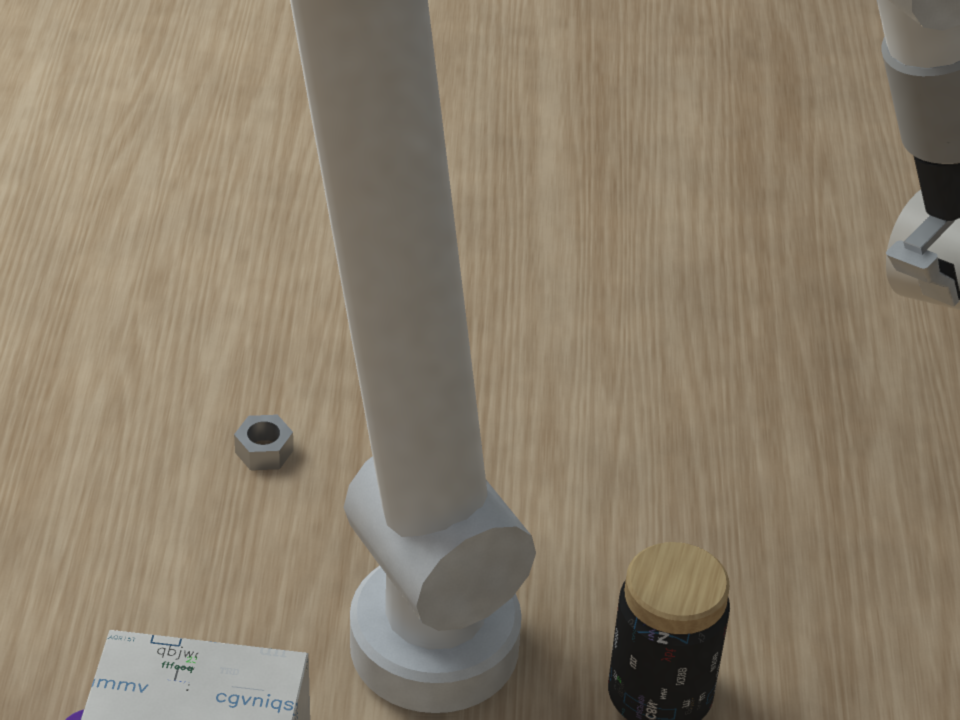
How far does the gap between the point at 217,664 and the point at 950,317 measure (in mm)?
665

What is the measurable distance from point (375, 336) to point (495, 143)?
597 millimetres

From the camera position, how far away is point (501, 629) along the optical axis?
1190mm

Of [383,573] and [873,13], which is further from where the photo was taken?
[873,13]

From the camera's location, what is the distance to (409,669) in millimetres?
1166

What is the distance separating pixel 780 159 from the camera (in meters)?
1.57

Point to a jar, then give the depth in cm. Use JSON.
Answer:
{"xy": [669, 634], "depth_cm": 112.6}

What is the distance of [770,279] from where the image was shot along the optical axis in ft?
4.84

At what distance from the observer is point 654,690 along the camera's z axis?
3.786ft

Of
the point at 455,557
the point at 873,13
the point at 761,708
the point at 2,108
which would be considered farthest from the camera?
the point at 873,13

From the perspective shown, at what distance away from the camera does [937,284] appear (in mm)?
1226

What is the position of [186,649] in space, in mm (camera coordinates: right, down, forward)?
(-140, 138, 1000)

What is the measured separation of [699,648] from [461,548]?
0.469ft

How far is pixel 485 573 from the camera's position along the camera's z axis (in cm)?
112.8

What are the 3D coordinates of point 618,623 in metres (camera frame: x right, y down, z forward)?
(0.076, 0.145, 1.152)

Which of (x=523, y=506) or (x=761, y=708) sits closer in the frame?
(x=761, y=708)

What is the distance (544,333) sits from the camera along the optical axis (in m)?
1.42

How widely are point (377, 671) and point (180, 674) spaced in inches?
8.17
